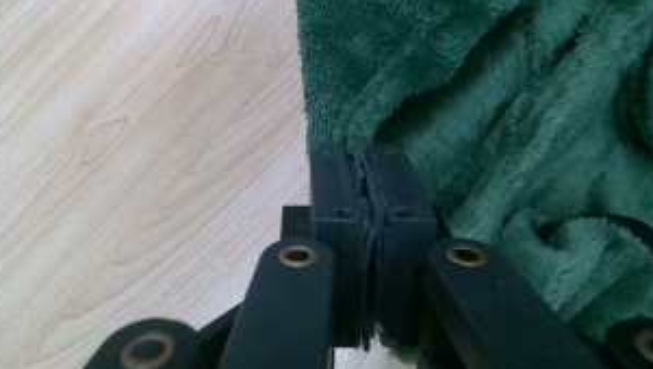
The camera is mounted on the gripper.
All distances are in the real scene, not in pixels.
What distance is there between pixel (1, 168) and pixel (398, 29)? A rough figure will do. Straight line: 9 in.
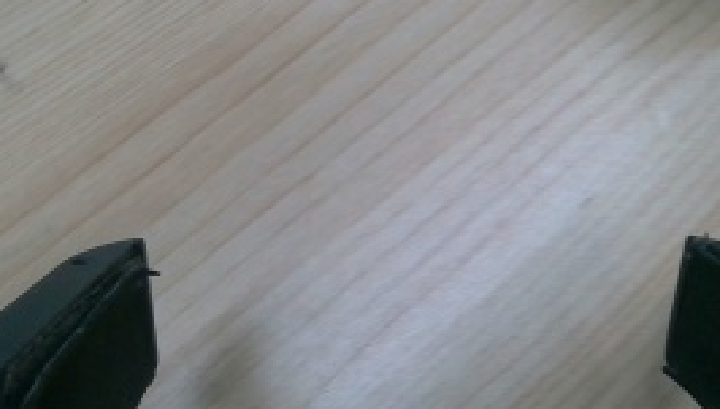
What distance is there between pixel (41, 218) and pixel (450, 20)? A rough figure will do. Straight line: 4 in.
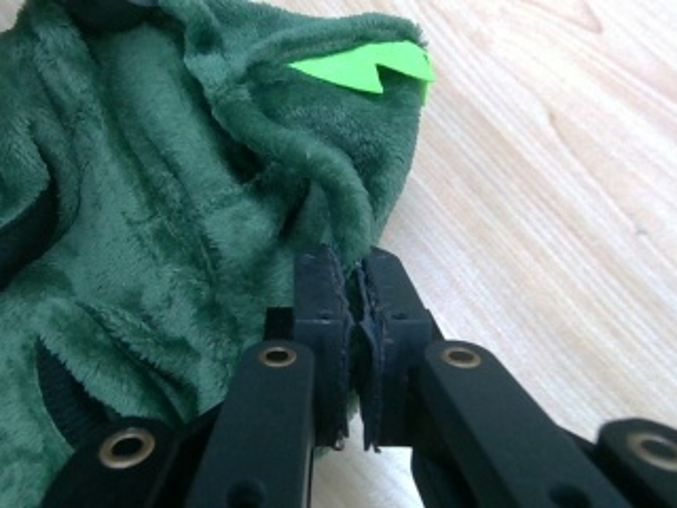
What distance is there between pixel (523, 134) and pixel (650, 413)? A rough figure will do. Straight line: 4 in.
